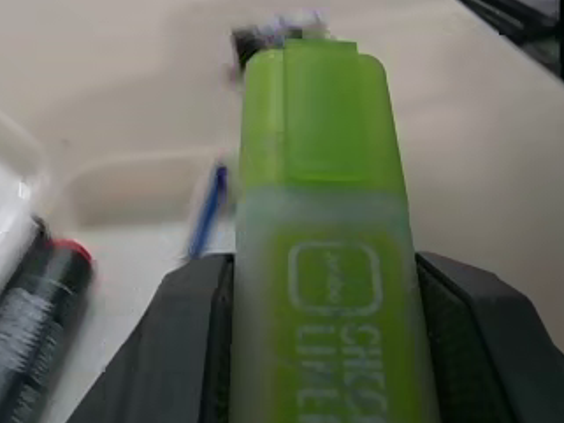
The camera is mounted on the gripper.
farther object (the surface at <354, 58> | the surface at <171, 206>) ... the surface at <171, 206>
range to the surface at <318, 155> ... 4 inches
farther-by the surface at <524, 90> vs the surface at <280, 416> ... 7 inches
the surface at <318, 155> to the surface at <171, 206> dist ... 5 inches
more distant of the surface at <185, 183> / the surface at <410, 43> ... the surface at <410, 43>
3D dist the surface at <354, 58> to the surface at <524, 90> ... 6 inches
